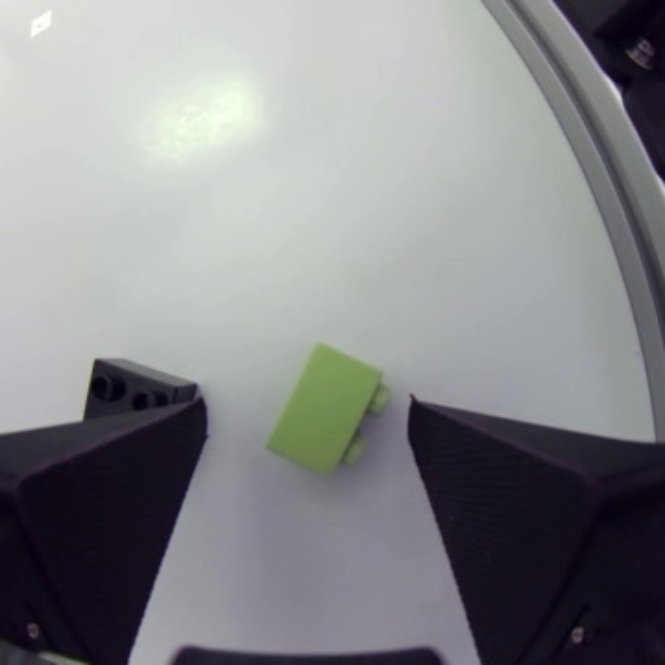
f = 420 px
Operator: Drag the black duplo brick located at (139, 388) horizontally toward the nearest side edge of the frame. Which of its sides is at the front, left or right?
Robot: left
Operator: False or true: from the camera, it is false that the lime-green rectangular duplo brick located at (327, 407) is left of the black duplo brick located at (139, 388)?
Robot: true
